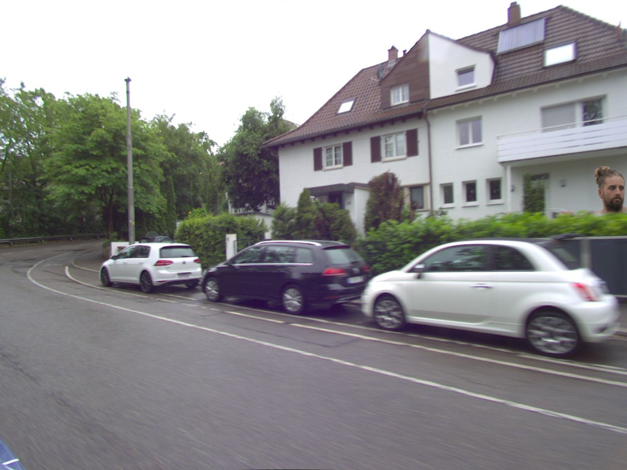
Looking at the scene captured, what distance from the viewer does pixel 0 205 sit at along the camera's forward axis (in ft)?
146

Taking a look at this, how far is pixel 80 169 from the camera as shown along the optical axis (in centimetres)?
2303

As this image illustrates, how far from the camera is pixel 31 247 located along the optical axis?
40406 millimetres

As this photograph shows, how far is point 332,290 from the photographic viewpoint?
7.40 m

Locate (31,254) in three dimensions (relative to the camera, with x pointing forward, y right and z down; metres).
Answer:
(31.87, -24.00, 1.66)

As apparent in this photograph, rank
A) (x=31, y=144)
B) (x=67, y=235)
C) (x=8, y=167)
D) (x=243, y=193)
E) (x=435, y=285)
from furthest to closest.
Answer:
1. (x=67, y=235)
2. (x=31, y=144)
3. (x=8, y=167)
4. (x=243, y=193)
5. (x=435, y=285)

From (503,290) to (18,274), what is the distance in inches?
875

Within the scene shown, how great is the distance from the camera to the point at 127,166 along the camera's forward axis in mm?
24402

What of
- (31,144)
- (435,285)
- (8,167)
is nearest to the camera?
(435,285)

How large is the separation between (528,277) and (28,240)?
5061 cm

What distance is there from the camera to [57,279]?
16086 millimetres

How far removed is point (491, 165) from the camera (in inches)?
694

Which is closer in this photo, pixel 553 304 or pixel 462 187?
pixel 553 304

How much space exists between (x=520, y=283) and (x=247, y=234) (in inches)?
648

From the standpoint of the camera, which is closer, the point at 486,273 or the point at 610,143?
the point at 486,273

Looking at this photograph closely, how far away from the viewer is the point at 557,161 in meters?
16.3

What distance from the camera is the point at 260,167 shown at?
2786 centimetres

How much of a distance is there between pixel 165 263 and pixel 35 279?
30.1 ft

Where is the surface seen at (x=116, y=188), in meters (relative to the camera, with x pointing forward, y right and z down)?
(23.85, -12.39, -2.83)

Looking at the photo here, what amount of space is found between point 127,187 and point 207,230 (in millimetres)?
11622

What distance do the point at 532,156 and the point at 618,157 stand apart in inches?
116

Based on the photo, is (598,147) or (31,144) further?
(31,144)

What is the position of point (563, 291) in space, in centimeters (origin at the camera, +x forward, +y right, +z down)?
(509, 311, 69)
